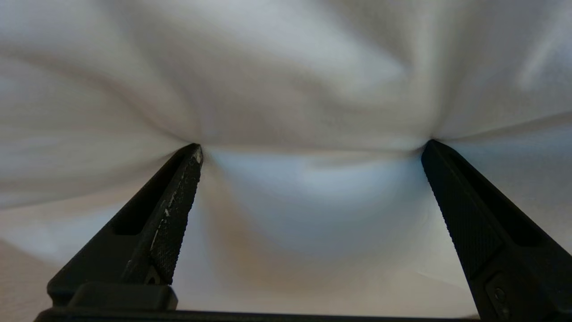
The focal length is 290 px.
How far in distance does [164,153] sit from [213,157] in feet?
0.070

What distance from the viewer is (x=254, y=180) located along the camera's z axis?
0.134m

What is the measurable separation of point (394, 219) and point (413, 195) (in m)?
0.015

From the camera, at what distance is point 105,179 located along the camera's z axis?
0.135 meters

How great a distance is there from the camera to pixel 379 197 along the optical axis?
0.138 metres

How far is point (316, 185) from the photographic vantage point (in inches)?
5.38

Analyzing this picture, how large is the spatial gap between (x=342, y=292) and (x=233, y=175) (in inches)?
3.50

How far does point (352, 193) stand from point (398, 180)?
0.022m

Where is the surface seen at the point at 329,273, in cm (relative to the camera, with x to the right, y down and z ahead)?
(2.3, 5.8, 15.5)

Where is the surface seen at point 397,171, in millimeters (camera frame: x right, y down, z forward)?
(52, 3, 136)

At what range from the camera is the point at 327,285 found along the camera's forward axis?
158 mm

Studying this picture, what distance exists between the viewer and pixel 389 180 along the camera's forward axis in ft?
0.447

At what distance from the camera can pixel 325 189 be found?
0.137m

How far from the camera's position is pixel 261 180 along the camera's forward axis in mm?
134

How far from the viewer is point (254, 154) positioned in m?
0.128

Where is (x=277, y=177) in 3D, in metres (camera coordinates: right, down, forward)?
(-0.004, 0.006, 0.134)
